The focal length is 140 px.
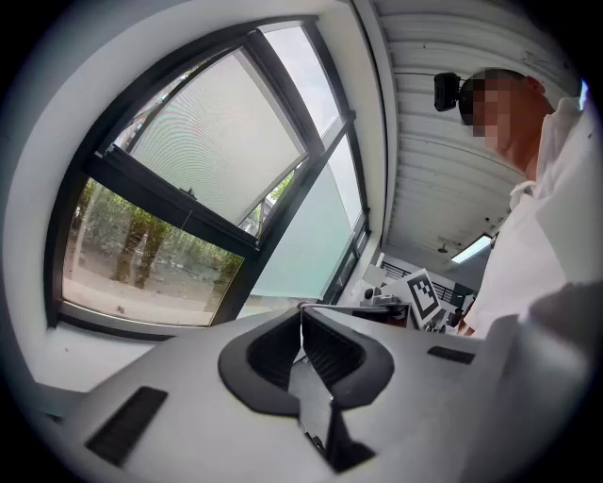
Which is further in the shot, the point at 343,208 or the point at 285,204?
the point at 343,208

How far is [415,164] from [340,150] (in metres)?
1.073

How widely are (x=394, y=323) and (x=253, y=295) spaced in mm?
1122

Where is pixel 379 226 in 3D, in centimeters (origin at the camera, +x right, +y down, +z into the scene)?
(177.4, -30.3, 292.4)

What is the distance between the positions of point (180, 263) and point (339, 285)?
2.725 m

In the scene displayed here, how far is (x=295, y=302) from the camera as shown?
168.7cm

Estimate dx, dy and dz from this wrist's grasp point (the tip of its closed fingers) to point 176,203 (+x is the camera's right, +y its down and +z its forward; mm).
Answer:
(-460, -190, 307)

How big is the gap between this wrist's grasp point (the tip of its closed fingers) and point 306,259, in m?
1.419

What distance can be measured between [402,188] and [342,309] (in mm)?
2476

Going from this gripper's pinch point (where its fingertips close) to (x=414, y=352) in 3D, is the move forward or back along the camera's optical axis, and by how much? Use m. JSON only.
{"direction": "back", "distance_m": 0.068}

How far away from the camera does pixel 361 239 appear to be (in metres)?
2.816

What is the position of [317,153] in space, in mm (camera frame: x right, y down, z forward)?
(122, -616, 908)

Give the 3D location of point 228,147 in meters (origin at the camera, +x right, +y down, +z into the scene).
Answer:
(-0.402, -0.525, 0.670)

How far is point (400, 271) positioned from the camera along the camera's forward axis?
4.010 metres

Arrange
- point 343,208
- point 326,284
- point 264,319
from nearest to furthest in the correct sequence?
point 264,319 < point 343,208 < point 326,284

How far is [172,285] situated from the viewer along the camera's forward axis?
2.053 feet

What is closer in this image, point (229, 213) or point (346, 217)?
point (229, 213)

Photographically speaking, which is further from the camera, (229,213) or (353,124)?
(353,124)

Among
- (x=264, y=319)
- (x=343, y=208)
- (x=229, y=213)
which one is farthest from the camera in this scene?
(x=343, y=208)

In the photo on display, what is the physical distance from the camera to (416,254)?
336.8 centimetres

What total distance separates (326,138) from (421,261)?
4596 millimetres

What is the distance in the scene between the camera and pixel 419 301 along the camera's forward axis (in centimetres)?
13.5

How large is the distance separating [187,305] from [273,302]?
0.790m

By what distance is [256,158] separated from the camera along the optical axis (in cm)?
80.3

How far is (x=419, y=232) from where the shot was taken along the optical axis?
253.4 centimetres

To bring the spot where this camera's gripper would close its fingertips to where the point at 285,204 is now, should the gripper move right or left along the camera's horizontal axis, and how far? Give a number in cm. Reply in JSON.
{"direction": "left", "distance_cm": 9.4}

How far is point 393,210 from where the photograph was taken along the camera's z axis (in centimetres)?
250.8
